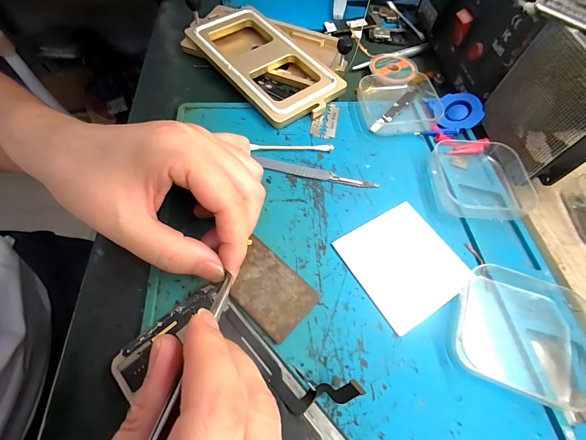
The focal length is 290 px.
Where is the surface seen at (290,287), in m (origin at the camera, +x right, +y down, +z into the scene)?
(-0.002, 0.040, 0.174)

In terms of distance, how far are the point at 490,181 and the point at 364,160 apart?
0.094 m

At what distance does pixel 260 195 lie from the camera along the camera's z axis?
178mm

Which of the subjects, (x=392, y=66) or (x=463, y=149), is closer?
(x=463, y=149)

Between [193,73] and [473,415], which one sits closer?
[473,415]

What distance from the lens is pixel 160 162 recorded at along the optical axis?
0.146 meters

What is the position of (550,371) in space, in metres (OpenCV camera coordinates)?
(0.138, 0.081, 0.157)

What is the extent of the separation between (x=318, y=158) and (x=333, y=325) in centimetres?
12.5

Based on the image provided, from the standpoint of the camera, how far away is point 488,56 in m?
0.228

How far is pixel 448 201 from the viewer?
20.9 centimetres

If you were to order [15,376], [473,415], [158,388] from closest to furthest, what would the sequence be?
1. [158,388]
2. [473,415]
3. [15,376]

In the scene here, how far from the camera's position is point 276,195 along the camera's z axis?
0.211m

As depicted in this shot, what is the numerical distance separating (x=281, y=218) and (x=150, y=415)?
0.129 metres

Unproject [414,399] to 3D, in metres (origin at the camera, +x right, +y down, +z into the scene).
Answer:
(0.063, 0.092, 0.151)

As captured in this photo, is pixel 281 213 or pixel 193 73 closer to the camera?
pixel 281 213

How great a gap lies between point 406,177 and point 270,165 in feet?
0.346

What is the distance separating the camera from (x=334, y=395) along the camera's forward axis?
0.144 m

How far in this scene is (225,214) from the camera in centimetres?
15.7

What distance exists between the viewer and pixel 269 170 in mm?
221

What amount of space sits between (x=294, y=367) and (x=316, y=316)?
0.096 feet

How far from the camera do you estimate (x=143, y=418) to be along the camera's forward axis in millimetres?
101

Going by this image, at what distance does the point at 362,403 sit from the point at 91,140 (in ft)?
0.630

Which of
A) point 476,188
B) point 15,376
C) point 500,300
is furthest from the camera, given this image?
point 15,376
